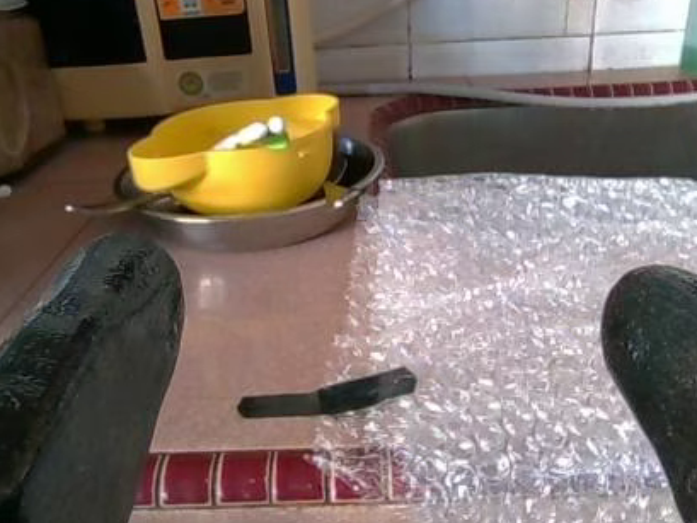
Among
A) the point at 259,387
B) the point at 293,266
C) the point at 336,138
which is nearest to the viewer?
the point at 259,387

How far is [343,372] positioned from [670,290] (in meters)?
0.18

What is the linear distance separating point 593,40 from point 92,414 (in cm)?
72.7

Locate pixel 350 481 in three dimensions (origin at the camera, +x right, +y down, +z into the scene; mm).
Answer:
(0, 73, 229)

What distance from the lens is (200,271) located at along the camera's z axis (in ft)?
1.18

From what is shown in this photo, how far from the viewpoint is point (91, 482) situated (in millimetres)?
72

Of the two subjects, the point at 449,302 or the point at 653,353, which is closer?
the point at 653,353

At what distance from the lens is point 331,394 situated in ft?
0.85

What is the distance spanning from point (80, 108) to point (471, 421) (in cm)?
45.1

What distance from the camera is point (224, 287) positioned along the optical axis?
0.34 m

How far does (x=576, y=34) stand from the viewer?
0.69 meters

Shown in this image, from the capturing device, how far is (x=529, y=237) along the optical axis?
1.036 ft

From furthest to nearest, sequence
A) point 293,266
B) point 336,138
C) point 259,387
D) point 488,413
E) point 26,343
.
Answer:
point 336,138 → point 293,266 → point 259,387 → point 488,413 → point 26,343

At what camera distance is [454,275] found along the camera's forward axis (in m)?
0.30

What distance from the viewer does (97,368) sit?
7.3 centimetres

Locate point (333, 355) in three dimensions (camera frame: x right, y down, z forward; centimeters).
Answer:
(-0.7, 3.8, 27.8)

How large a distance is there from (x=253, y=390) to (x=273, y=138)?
149mm

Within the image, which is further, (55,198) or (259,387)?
(55,198)

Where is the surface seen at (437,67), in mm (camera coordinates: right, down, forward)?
(91, -201, 705)

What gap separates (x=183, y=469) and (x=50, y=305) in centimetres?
17.5

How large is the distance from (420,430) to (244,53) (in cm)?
39.3

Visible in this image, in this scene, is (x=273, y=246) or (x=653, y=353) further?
(x=273, y=246)

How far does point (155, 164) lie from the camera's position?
35.2 centimetres
